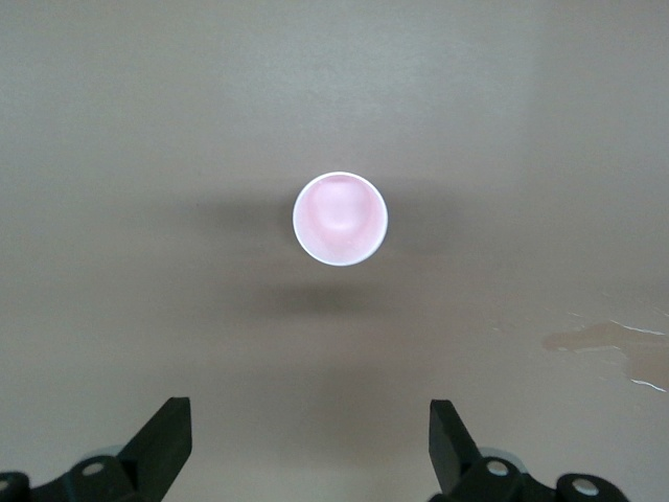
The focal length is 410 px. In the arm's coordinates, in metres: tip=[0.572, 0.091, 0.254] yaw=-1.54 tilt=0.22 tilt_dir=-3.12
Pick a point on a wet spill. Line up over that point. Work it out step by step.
Wet spill: pixel (610, 340)
Going straight down, the gripper lands at: (325, 264)
Error right in the picture: about 0.315 m
Error up in the picture: about -0.123 m
Picture right, in the arm's axes = (cos(yaw), sin(yaw)) = (cos(-1.54), sin(-1.54)) = (0.031, -1.000)
Picture up, in the arm's axes = (-sin(yaw), cos(yaw)) = (1.000, 0.031)
Move = error right * picture right + error up * picture up = 0.315 * (0.031, -1.000) + (-0.123) * (1.000, 0.031) = (-0.113, -0.319) m
Target = tip + move = (0.572, 0.091) + (-0.113, -0.319) = (0.459, -0.228) m
Length of the move = sqrt((-0.113)^2 + (-0.319)^2) = 0.338 m
Already lined up (within 0.02 m)? 0.338 >= 0.02, so no
